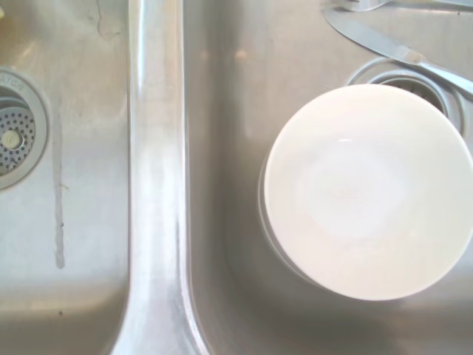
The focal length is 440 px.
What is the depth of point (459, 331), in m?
0.397
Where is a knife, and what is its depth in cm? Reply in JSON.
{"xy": [355, 31], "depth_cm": 42.5}
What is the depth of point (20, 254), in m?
0.411
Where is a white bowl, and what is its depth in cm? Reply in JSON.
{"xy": [368, 174], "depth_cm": 34.7}
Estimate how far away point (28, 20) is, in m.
0.423
